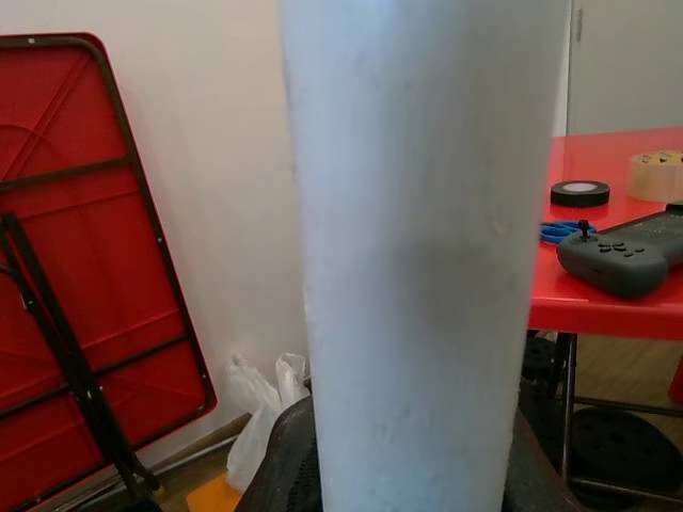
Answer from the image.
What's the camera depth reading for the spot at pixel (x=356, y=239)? roughly 1.9 inches
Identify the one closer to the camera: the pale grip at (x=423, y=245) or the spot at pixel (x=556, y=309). the pale grip at (x=423, y=245)
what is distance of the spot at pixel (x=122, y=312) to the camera roughly 34.3 inches
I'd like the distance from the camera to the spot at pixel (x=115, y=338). roughly 34.3 inches
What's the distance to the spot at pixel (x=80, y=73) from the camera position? roughly 29.4 inches
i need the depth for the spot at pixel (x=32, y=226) roughly 29.6 inches
